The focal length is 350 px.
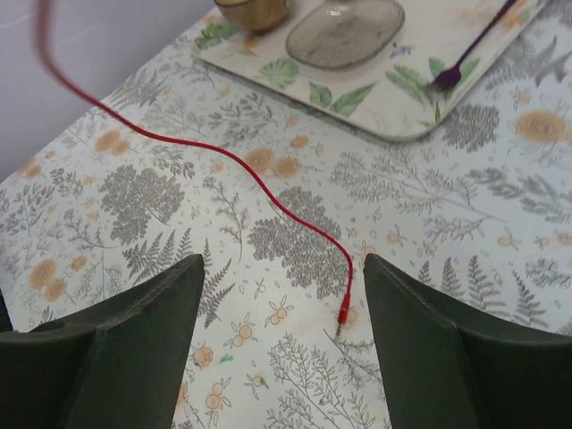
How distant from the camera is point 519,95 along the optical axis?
13.85 inches

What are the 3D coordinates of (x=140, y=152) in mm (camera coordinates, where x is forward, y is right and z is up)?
(501, -209, 95)

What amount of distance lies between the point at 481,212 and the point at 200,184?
11.93 inches

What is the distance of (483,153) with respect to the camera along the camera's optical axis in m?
0.331

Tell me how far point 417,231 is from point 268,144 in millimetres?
207

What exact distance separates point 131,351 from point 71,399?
0.81 inches

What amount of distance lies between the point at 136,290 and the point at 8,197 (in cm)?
60.3

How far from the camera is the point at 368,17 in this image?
18.68 inches

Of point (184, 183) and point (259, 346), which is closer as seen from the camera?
point (259, 346)

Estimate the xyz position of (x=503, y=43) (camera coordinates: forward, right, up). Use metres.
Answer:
(0.387, 0.242, 0.195)

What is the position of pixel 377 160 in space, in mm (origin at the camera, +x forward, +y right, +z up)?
(365, 95, 60)

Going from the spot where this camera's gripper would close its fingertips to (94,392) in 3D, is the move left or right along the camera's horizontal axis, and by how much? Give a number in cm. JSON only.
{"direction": "left", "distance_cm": 3.5}

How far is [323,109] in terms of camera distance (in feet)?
1.363

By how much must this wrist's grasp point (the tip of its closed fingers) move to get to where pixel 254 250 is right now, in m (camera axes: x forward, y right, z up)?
(0.206, -0.031, -0.013)

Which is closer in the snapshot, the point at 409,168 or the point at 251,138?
the point at 409,168

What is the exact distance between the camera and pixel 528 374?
50 mm

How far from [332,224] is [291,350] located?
4.82 inches

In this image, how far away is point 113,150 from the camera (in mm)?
526

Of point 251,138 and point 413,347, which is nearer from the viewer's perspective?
point 413,347

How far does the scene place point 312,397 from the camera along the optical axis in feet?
0.885

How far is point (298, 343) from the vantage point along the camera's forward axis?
29.4 cm

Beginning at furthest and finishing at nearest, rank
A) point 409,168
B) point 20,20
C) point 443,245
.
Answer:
1. point 20,20
2. point 409,168
3. point 443,245

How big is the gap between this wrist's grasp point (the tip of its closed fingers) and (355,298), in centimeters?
16.9

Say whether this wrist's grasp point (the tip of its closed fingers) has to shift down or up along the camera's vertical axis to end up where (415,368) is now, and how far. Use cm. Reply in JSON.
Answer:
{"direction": "down", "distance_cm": 2.0}

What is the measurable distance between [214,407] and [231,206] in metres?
0.200

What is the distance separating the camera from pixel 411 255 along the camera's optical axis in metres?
0.303

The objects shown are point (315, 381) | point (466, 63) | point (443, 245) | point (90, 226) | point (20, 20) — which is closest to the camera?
point (315, 381)
